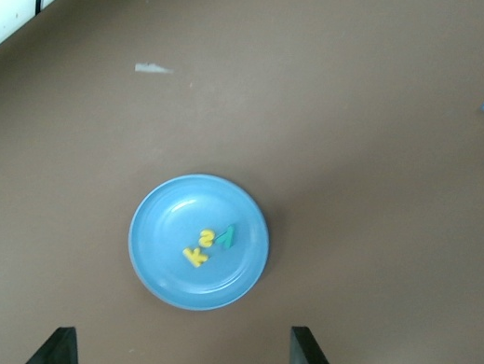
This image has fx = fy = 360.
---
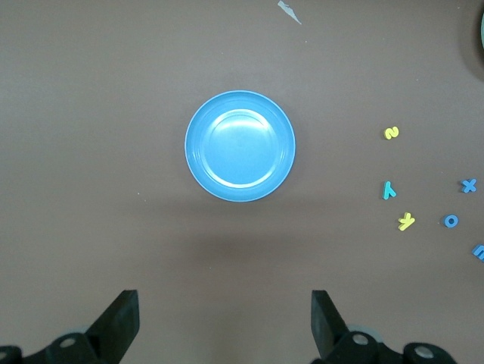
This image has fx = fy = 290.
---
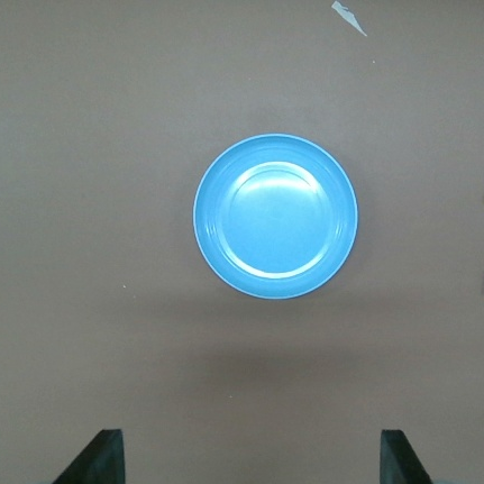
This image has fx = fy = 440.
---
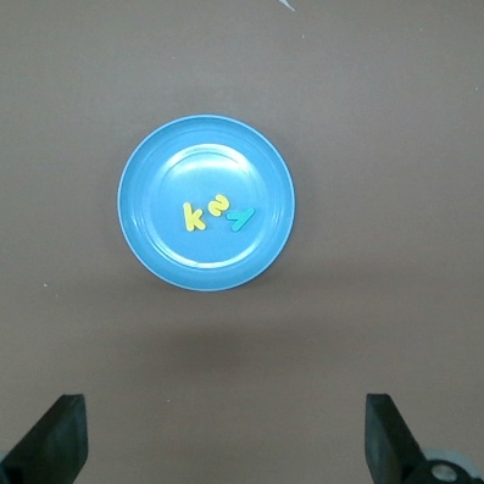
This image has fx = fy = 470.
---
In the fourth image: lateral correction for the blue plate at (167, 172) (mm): 93 to the left
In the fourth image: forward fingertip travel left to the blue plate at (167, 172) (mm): 384
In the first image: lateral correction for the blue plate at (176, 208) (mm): 35 to the left
